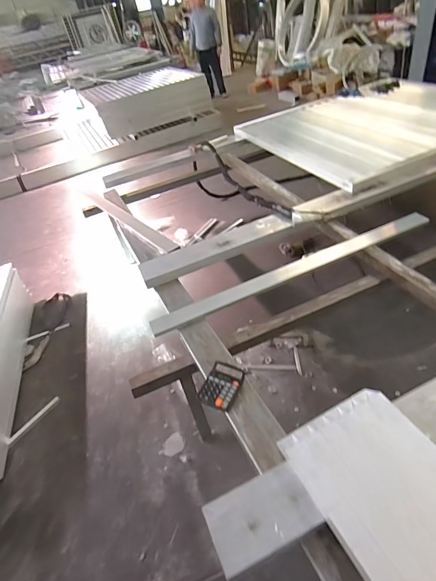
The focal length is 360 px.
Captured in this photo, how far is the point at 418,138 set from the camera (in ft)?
6.282

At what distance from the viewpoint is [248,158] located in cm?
264.2

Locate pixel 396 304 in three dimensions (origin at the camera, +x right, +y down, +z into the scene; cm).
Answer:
(98.4, 7.6, 196.8)

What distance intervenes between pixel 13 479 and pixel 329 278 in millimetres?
2006

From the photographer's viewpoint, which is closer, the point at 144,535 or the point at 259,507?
the point at 259,507

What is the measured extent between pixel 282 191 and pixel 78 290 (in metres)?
1.537

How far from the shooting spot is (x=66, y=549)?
1316 millimetres

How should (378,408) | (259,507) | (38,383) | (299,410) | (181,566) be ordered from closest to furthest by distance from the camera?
(259,507) < (378,408) < (181,566) < (299,410) < (38,383)

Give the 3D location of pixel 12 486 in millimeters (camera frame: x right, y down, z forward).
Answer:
(-887, 848, 1538)

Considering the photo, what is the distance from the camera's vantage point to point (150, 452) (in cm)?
156.8

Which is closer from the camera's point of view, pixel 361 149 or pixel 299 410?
pixel 299 410

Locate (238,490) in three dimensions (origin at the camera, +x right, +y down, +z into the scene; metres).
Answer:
(0.049, 0.469, 0.837)

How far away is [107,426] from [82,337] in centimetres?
66.1

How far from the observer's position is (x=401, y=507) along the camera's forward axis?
28.01 inches

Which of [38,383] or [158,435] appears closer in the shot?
[158,435]

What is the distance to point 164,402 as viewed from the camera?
171.0 cm

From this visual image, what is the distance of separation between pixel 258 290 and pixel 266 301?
0.353 ft

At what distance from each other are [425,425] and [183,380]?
2.510 feet

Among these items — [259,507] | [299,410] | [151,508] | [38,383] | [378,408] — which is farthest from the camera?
[38,383]

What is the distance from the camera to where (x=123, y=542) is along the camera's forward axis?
52.00 inches

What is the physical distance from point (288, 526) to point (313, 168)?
1.708 meters

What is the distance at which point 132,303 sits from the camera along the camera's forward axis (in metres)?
2.283

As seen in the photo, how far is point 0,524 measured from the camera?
1422 mm
